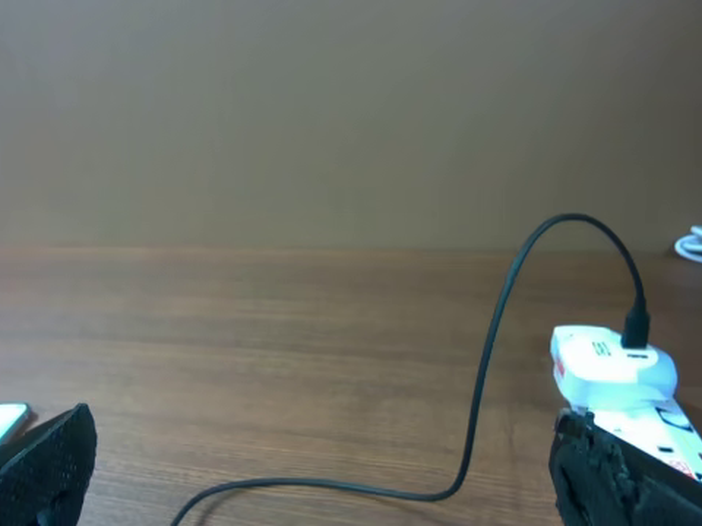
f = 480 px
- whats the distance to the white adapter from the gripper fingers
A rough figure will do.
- 11 inches
